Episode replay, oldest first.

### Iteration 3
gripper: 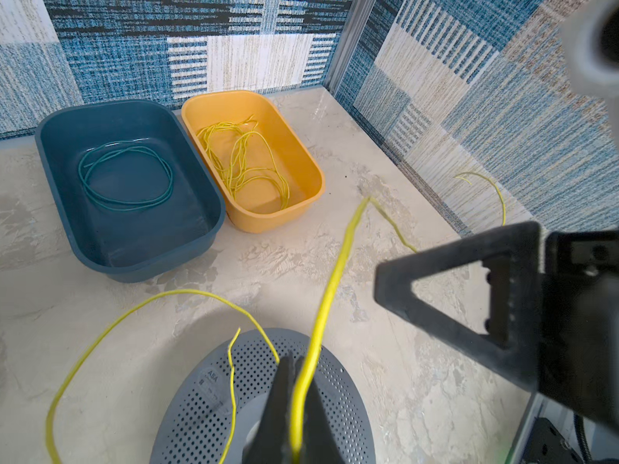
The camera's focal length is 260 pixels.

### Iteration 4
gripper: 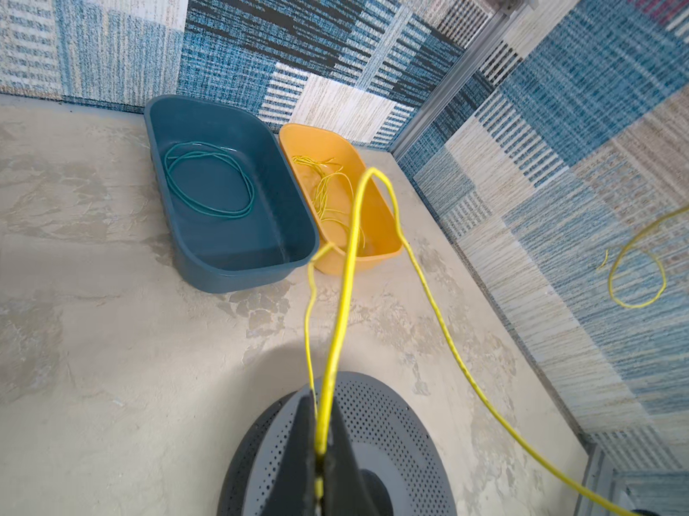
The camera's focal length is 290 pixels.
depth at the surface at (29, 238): 241 millimetres
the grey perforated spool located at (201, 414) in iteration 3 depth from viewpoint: 227 millimetres
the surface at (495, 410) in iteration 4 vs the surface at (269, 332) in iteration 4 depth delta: 155 millimetres
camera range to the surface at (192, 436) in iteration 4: 244 millimetres
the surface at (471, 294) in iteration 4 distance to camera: 632 millimetres
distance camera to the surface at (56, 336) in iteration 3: 267 millimetres
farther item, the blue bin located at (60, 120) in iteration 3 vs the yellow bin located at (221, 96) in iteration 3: the yellow bin
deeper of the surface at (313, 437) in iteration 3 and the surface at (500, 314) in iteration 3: the surface at (500, 314) in iteration 3
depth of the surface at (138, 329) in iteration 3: 295 millimetres
